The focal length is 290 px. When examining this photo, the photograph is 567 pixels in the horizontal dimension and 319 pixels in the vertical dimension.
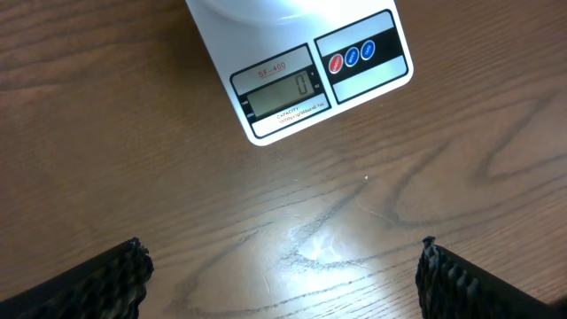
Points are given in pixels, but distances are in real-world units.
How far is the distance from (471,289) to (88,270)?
0.10 metres

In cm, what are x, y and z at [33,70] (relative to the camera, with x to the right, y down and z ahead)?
(-20.5, -7.2, 23.1)

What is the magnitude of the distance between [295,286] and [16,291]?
0.24 metres

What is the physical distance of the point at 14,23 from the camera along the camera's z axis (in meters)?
0.23

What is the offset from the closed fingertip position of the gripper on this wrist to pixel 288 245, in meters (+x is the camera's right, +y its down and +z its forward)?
(0.003, 0.043, 0.164)

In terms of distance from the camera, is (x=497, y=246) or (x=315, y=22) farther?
(x=497, y=246)

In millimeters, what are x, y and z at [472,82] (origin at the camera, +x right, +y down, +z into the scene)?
(171, -71, 262)

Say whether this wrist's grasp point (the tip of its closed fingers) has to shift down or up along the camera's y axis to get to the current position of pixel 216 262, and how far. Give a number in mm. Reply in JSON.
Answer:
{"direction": "down", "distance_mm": 58}

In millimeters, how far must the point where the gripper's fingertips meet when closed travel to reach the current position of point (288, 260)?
175

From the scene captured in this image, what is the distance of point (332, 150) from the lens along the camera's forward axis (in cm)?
25.6

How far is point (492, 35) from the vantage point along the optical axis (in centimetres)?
26.0

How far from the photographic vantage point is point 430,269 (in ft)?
0.30

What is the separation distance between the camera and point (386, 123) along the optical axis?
0.26 meters

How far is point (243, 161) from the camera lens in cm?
25.1

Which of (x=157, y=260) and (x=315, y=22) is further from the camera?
(x=157, y=260)

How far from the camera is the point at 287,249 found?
260 mm

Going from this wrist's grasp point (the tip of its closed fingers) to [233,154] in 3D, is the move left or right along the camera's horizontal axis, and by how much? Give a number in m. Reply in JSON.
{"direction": "left", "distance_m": 0.045}

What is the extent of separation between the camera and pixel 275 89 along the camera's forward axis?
23.0 centimetres

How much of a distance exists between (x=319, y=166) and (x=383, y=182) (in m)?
0.06

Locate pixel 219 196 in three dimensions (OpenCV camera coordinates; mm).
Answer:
(-59, 32, 251)

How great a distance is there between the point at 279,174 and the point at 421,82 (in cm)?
15.2

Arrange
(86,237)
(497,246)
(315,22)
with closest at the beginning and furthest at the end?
(315,22), (86,237), (497,246)

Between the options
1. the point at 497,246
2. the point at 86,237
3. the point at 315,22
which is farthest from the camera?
the point at 497,246

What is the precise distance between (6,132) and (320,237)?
277 mm

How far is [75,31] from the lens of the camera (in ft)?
0.76

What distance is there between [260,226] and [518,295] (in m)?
0.21

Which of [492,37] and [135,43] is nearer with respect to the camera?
[135,43]
